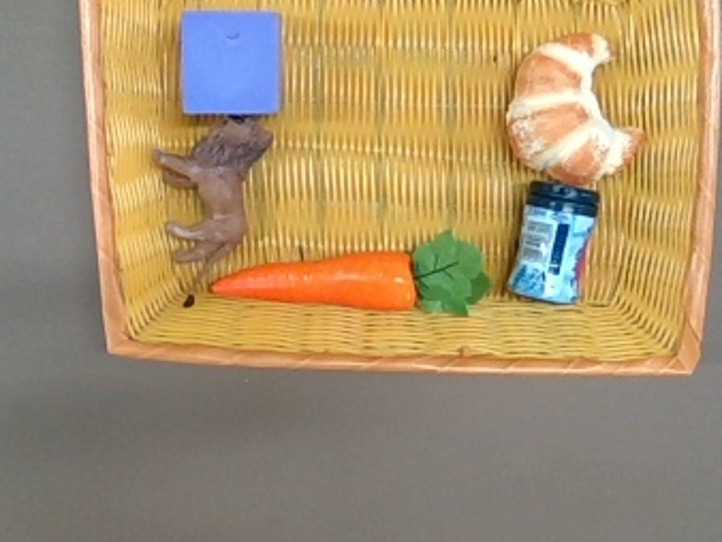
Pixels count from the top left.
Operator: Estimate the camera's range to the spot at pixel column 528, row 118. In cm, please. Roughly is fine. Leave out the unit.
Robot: 53
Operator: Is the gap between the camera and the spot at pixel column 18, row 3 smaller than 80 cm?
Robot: yep
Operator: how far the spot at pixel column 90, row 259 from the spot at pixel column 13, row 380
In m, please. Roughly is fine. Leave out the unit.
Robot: 0.11
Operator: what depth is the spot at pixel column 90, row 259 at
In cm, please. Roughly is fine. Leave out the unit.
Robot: 58
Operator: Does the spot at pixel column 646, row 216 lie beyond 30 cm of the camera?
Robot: yep
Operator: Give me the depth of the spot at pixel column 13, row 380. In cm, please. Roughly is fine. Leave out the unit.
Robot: 59
